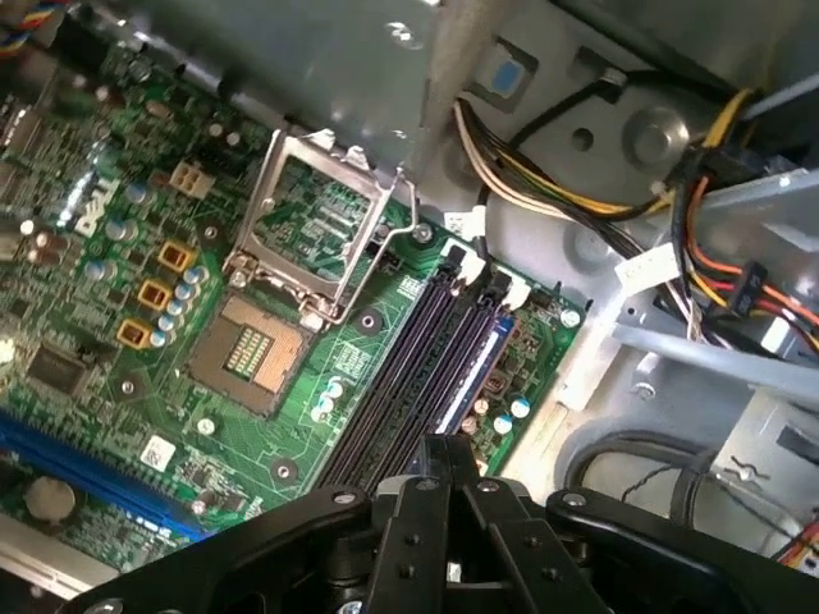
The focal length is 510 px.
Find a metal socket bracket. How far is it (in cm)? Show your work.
Pixel: (325, 297)
Opposite edges: (285, 289), (360, 149)
Span in pixels = sqrt((360 - 285)^2 + (289 - 149)^2) = 159 px
Physical span ≈ 6.4 cm
Distance = focal length * physical span / span in pixels = 510 * 6.4 / 159 = 20.5 cm
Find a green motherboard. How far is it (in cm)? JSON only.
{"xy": [174, 374], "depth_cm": 21.3}
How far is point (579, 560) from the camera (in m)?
0.103
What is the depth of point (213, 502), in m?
0.216
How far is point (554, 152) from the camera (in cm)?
21.8
